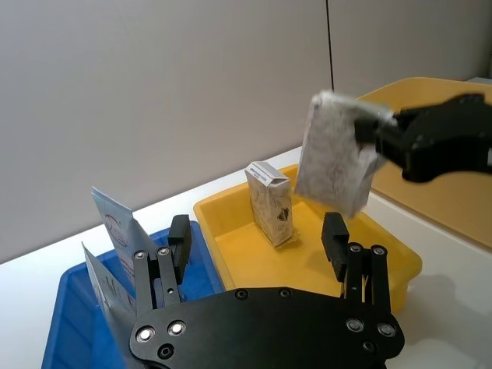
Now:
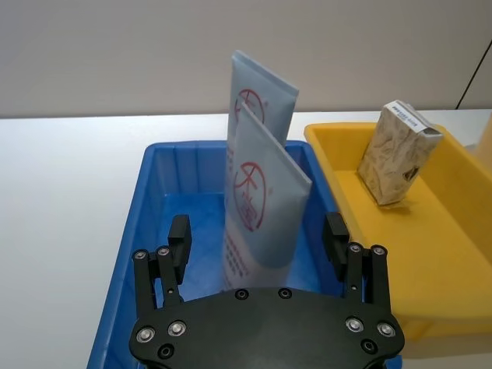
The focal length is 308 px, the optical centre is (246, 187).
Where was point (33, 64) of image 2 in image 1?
out of view
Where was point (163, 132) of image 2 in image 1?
[85, 249]
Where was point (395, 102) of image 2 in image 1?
[252, 164]
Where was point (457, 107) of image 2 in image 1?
hidden
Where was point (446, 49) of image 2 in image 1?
[299, 93]
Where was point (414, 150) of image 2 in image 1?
[273, 198]
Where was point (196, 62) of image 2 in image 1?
[94, 181]
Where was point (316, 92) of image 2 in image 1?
[209, 163]
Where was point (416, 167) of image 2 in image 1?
[285, 209]
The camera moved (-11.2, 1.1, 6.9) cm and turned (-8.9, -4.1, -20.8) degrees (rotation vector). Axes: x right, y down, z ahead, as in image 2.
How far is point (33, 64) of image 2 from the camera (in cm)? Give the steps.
Same point in image 1: out of view, so can't triangulate
Depth by eye ≈ 39.9 cm
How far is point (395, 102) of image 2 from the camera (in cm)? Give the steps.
Same point in image 1: (252, 164)
Lens distortion: small
With the camera's turn undone = (252, 164) rotated by (8.9, 4.1, 20.8) degrees = (291, 124)
Parallax in x = 291 - 395 = -104 px
Pixels from centre = 291 - 246 = 45 px
Depth = (focal length · move right - pixels from centre · move ahead) / parallax = (308 · (-11.2) - 45 · 6.9) / (-104) = (-3449.6 - 310.5) / (-104) = -3760.1 / (-104) = 36.2 cm
